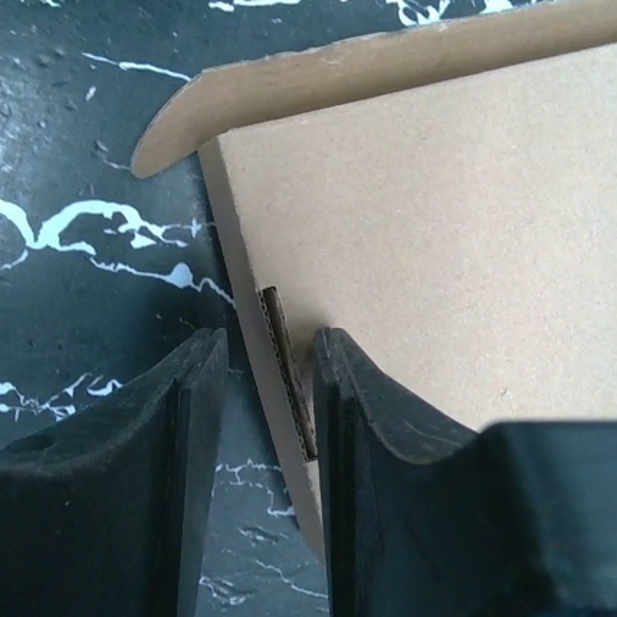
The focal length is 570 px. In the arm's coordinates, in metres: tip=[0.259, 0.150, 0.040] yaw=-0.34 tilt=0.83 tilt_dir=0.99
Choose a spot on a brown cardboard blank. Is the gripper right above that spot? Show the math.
Brown cardboard blank: at (355, 69)
Where the gripper would land: (249, 329)
Error right in the image ≈ 0.032 m
Error up in the image ≈ 0.077 m
Image right, in the arm's axes = (cos(yaw), sin(yaw)) = (cos(-0.34), sin(-0.34)) = (0.943, -0.333)
Image up, in the arm's axes = (-sin(yaw), cos(yaw)) = (0.333, 0.943)
Move = error right × image right + error up × image up = 0.032 × (0.943, -0.333) + 0.077 × (0.333, 0.943) = (0.056, 0.062) m
Target = tip + move = (0.259, 0.150) + (0.056, 0.062) = (0.315, 0.212) m
Length of the move = √(0.056² + 0.062²) = 0.084 m
Lined up (within 0.02 m)? 0.084 ≥ 0.02, so no
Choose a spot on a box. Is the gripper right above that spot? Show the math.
Box: at (505, 196)
Where the gripper would land: (249, 329)
Error right in the image ≈ 0.076 m
Error up in the image ≈ 0.040 m
Image right, in the arm's axes = (cos(yaw), sin(yaw)) = (cos(-0.34), sin(-0.34)) = (0.943, -0.333)
Image up, in the arm's axes = (-sin(yaw), cos(yaw)) = (0.333, 0.943)
Move = error right × image right + error up × image up = 0.076 × (0.943, -0.333) + 0.040 × (0.333, 0.943) = (0.085, 0.012) m
Target = tip + move = (0.259, 0.150) + (0.085, 0.012) = (0.344, 0.162) m
Length of the move = √(0.085² + 0.012²) = 0.086 m
Lined up (within 0.02 m)? 0.086 ≥ 0.02, so no
